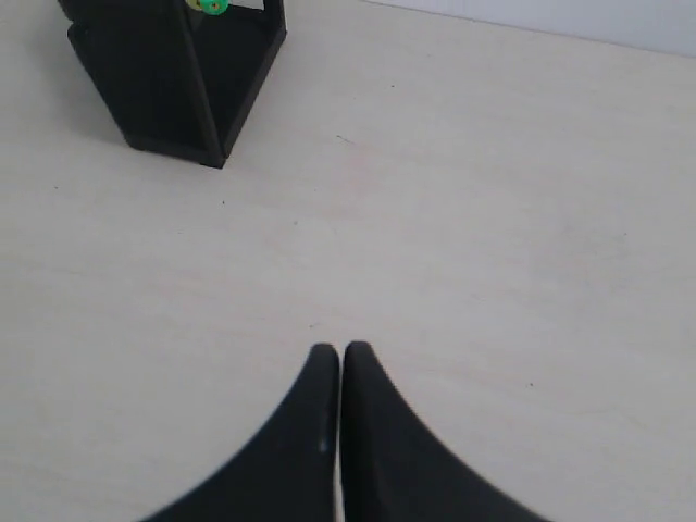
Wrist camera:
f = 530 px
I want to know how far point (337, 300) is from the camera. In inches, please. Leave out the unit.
19.0
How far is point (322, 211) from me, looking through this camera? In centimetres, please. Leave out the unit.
53.2
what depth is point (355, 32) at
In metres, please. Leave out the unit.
0.678
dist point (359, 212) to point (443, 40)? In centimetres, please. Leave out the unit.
28.2
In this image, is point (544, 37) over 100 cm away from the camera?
nope
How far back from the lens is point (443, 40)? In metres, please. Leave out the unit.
0.672
